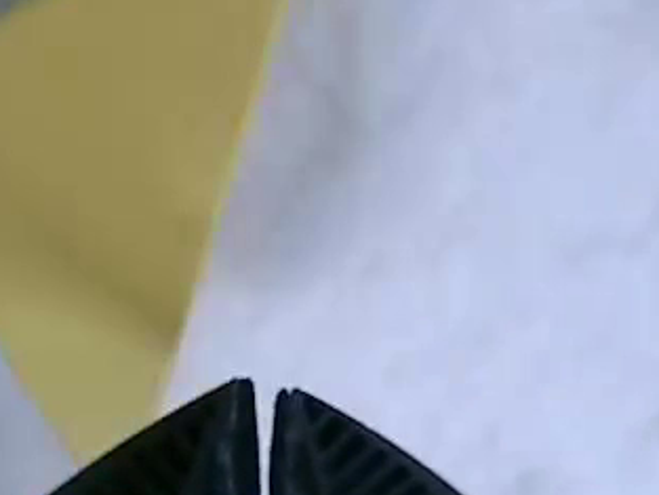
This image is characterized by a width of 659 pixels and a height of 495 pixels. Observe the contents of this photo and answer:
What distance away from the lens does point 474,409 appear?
14.4 centimetres

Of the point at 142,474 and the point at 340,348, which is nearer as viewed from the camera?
the point at 142,474

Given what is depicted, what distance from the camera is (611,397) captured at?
14.4 cm

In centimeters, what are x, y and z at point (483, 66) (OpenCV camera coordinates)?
(2.0, -2.3, 12.4)

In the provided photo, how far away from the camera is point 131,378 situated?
137mm

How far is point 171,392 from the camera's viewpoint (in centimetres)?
14.2

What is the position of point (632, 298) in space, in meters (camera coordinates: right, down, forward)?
(0.044, 0.007, 0.138)

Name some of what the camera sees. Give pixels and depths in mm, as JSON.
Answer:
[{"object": "yellow triangle", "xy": [102, 177], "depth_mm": 126}]

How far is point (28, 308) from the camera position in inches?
5.22

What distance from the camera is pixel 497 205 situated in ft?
0.43

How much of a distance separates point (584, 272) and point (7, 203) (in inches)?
3.17

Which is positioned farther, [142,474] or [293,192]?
[293,192]

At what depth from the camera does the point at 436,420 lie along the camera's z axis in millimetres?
144

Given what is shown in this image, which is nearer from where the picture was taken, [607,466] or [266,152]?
[266,152]

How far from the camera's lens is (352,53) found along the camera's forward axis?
0.12 meters

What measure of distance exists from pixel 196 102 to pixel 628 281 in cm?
6.6

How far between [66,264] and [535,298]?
67 mm

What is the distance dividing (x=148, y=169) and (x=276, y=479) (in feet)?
0.14
